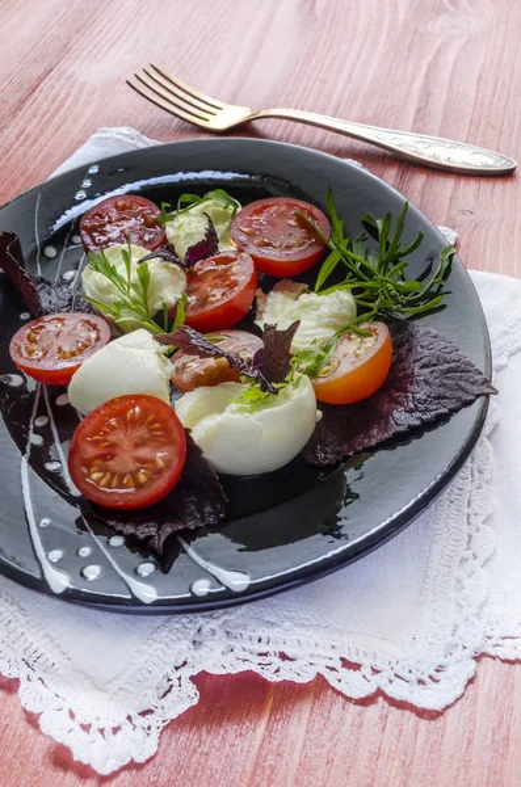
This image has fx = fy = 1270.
Question: Which is at a greater distance from the camera, the yellow cherry tomato half at pixel [356, 366] or the fork handle?
Answer: the fork handle

Question: The red tomato half at pixel [127, 451] — how wide is it in reality in meters?
Answer: about 0.043 m

Question: Counting whichever dimension is longest, which is bigger, the silver fork or the mozzarella piece at pixel [247, 428]?
Answer: the silver fork

Question: Please, the length of the yellow cherry tomato half at pixel [356, 366] in meters?
Answer: about 0.035 m

Question: Which is further into the scene, the silver fork or the mozzarella piece at pixel [247, 428]?
Answer: the silver fork

